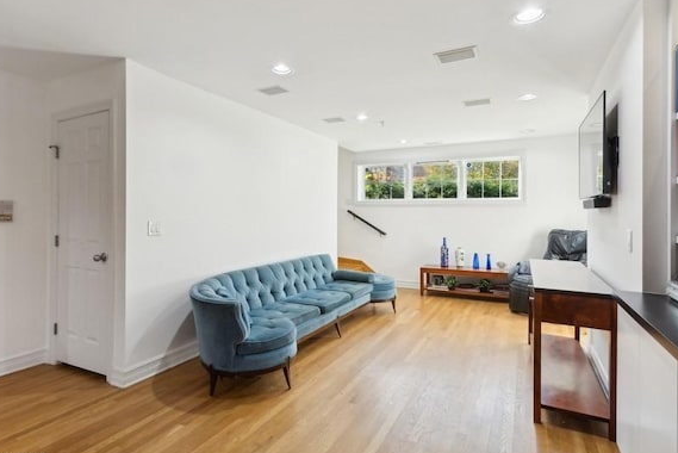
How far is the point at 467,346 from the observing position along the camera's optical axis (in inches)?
150

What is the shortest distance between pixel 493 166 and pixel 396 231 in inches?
74.9

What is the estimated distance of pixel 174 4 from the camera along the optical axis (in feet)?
6.62

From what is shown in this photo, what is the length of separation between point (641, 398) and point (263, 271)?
3.00 meters

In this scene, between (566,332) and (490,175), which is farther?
(490,175)

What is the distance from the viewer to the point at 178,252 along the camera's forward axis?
3196 mm

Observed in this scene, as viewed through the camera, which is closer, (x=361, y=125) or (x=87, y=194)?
(x=87, y=194)

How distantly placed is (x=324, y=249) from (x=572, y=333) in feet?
10.3

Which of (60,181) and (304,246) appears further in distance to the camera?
(304,246)

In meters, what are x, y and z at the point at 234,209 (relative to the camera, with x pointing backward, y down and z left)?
(-3.80, -0.18, 1.06)

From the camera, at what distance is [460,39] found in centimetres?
248

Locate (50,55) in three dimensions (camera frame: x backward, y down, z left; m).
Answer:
(-2.65, -1.23, 2.08)

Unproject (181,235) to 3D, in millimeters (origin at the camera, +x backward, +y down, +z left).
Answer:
(-3227, 75, 1356)

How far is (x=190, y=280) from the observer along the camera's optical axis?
3318 mm

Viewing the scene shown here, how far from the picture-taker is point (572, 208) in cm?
561

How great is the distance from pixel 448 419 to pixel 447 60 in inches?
97.0

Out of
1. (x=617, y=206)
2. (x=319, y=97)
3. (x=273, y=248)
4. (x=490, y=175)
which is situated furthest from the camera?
(x=490, y=175)

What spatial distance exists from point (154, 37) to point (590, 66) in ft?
10.4

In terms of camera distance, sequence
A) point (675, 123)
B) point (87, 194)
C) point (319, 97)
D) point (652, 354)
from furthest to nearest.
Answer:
point (319, 97), point (87, 194), point (675, 123), point (652, 354)

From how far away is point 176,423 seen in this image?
233cm

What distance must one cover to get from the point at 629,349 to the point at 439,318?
2920 millimetres

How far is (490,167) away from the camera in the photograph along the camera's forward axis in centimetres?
616

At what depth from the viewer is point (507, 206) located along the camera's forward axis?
598cm
